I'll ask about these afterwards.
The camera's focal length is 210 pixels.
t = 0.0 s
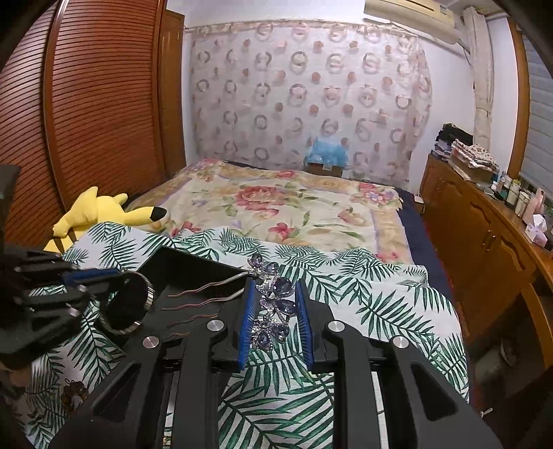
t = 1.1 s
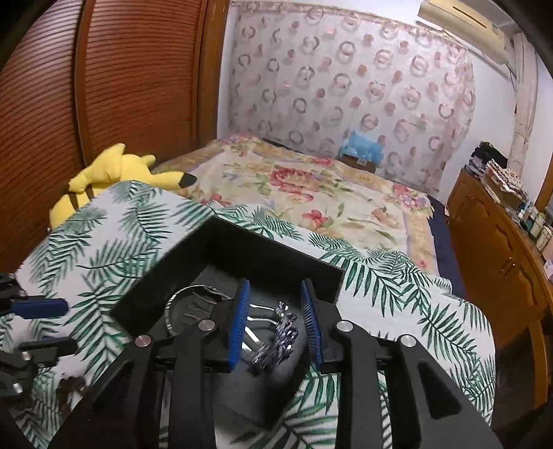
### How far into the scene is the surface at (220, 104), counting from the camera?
192.3 cm

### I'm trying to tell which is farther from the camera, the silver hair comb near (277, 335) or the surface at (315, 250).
the surface at (315, 250)

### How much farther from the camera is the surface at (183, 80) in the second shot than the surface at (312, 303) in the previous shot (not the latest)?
76.0 cm

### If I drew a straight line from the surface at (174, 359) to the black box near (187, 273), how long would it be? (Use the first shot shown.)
17.7 cm

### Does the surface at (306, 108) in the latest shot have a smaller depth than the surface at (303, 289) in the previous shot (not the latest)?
no

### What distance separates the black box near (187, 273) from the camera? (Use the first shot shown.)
22.6 cm

